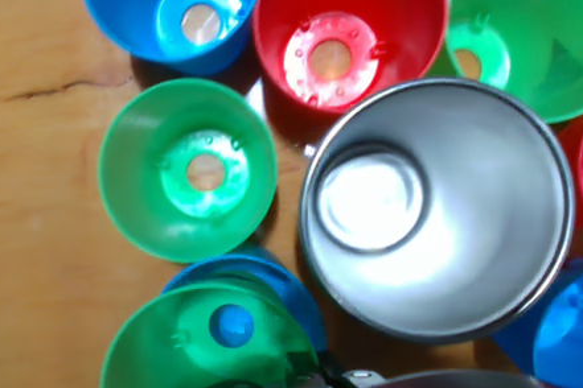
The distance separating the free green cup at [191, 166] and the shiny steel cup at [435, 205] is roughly 5.4 in.
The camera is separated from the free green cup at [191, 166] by 13.5 in.
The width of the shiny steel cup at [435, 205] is 3.6 in.
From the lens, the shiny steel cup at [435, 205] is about 12.8 in away.
